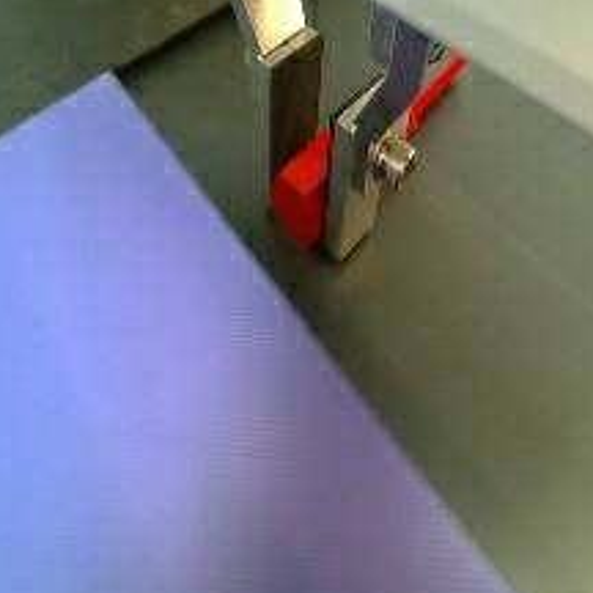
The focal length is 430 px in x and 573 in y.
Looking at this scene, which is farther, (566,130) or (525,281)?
(566,130)

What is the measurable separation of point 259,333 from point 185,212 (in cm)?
2.6

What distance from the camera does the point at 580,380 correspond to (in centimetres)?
12.4

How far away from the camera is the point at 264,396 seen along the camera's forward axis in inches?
2.57

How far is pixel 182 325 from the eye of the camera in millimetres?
71

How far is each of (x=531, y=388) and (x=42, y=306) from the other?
4.85 inches

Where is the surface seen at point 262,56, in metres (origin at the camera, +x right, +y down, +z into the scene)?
(-0.011, -0.057, 0.134)

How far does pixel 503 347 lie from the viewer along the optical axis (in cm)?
12.9

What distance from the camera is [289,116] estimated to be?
5.84 inches

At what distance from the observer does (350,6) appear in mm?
215

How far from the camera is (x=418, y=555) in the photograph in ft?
0.182

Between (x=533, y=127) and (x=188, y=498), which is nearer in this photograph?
(x=188, y=498)

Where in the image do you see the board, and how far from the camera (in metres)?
[141,402], 0.065 metres

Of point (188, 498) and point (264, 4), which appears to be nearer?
point (188, 498)

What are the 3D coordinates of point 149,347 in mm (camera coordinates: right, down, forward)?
(-24, 6, 69)

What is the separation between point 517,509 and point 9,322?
11.7cm

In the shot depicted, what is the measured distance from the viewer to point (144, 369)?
0.068m

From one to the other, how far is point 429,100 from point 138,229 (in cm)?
13.3
